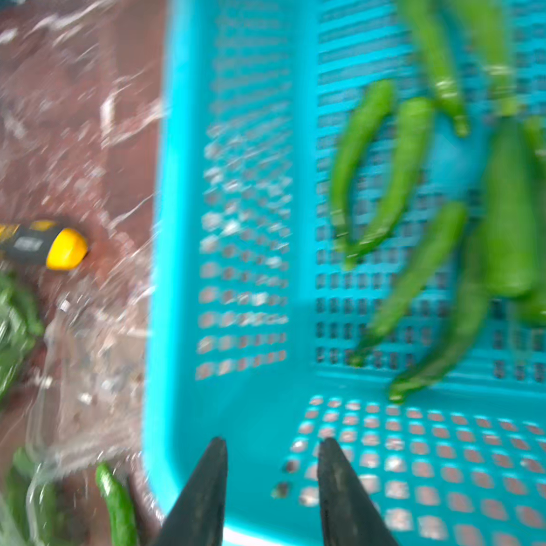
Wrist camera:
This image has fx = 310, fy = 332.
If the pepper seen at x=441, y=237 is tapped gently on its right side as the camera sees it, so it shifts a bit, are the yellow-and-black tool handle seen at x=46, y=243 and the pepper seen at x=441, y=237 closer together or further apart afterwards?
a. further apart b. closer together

b. closer together

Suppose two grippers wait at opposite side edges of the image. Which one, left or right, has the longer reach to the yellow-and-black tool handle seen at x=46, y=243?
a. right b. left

a. right

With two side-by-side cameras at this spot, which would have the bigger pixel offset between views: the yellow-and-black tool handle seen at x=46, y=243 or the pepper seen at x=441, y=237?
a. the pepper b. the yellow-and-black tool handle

a. the pepper

